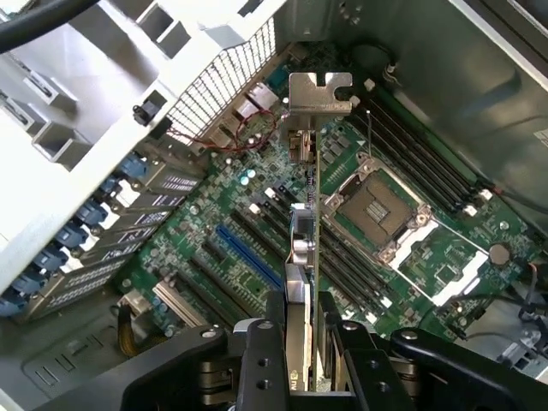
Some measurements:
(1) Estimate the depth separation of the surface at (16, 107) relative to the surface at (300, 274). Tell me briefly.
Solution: By about 17.9 cm.
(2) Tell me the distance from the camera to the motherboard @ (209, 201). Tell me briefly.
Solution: The motherboard @ (209, 201) sits about 33.1 cm away.
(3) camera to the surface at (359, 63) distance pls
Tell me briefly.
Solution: Somewhere near 32.2 cm.
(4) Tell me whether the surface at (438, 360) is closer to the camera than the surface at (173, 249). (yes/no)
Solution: Yes
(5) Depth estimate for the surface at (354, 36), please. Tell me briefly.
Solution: I'd say 29.2 cm.
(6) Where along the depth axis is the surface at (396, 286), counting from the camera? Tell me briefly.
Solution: Depth: 32.3 cm.
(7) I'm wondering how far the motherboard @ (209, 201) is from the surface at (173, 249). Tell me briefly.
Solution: Around 6.0 cm.
